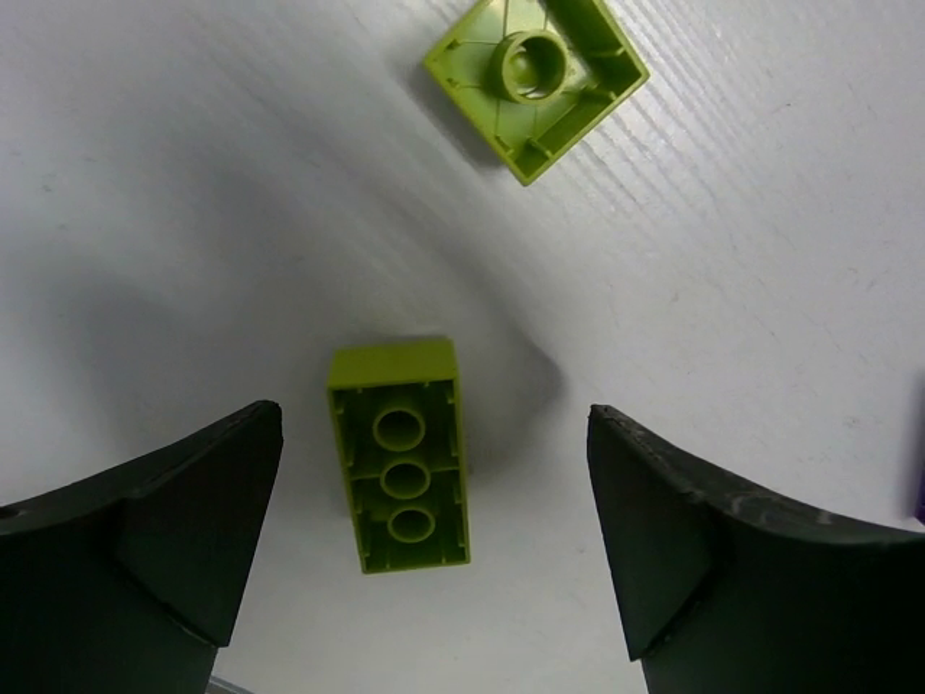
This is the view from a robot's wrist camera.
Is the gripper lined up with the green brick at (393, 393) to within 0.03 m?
yes
